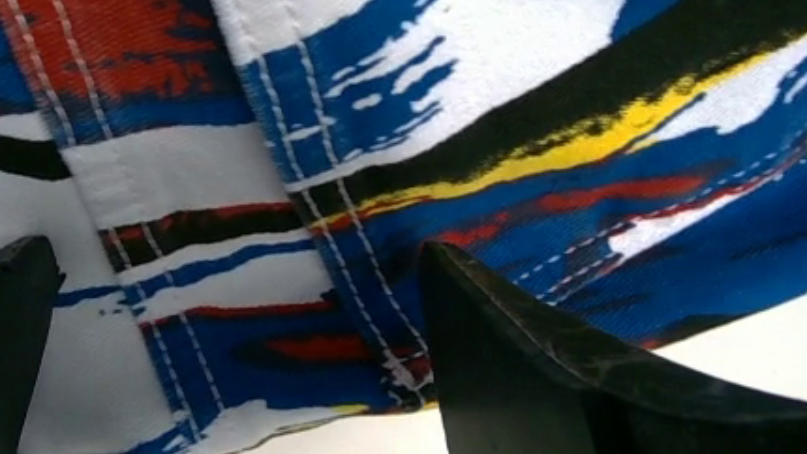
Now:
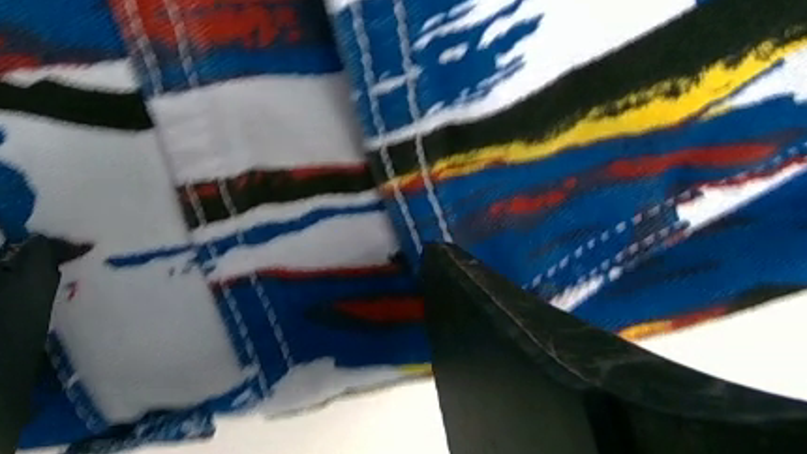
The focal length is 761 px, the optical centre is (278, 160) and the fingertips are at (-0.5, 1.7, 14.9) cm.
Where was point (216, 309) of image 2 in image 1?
[146, 351]
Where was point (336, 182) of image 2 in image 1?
[263, 222]
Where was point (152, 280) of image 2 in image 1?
[82, 321]
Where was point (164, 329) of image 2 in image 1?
[94, 373]
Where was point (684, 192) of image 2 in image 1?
[616, 224]
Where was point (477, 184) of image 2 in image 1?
[407, 221]
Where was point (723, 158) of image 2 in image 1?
[653, 190]
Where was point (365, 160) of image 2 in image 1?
[289, 200]
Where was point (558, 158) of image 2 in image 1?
[487, 194]
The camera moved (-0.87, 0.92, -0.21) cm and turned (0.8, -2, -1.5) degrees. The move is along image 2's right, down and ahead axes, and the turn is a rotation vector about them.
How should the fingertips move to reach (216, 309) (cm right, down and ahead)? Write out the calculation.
Match in image 1: (146, 351)
Lens distortion: small
Corrected for the turn = (146, 351) rotated by (-0.8, 2, 1.5) degrees = (168, 358)
Disparity in y = 358 − 309 = 49 px
Pixels from centre = 358 − 160 = 198 px
Depth = (focal length × move down − pixels from centre × move ahead) / disparity = (761 × 0.92 − 198 × (-0.21)) / 49 = (700.12 − (-41.58)) / 49 = 741.7 / 49 = 15.1 cm
Right of the camera = (x − centre x) × depth / focal length = (216 − 278) × 15.1 / 761 = -1.2 cm
Down from the camera = (y − centre y) × depth / focal length = (309 − 160) × 15.1 / 761 = 3.0 cm
Offset = (right, down, depth) − fingertips = (-1.2, 3.0, 15.1) − (-0.5, 1.7, 14.9) = (-0.7, 1.3, 0.2) cm
Would closing now pinch that exact spot? yes
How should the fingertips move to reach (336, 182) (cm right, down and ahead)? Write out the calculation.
Match in image 1: (263, 222)
Lens distortion: small
Corrected for the turn = (263, 222) rotated by (-0.8, 2, 1.5) degrees = (288, 233)
Disparity in y = 233 − 182 = 51 px
Pixels from centre = 233 − 160 = 73 px
Depth = (focal length × move down − pixels from centre × move ahead) / disparity = (761 × 0.92 − 73 × (-0.21)) / 51 = (700.12 − (-15.33)) / 51 = 715.45 / 51 = 14.0 cm
Right of the camera = (x − centre x) × depth / focal length = (336 − 278) × 14.0 / 761 = 1.1 cm
Down from the camera = (y − centre y) × depth / focal length = (182 − 160) × 14.0 / 761 = 0.4 cm
Offset = (right, down, depth) − fingertips = (1.1, 0.4, 14.0) − (-0.5, 1.7, 14.9) = (1.6, -1.3, -0.9) cm
Would closing now pinch that exact spot? maybe
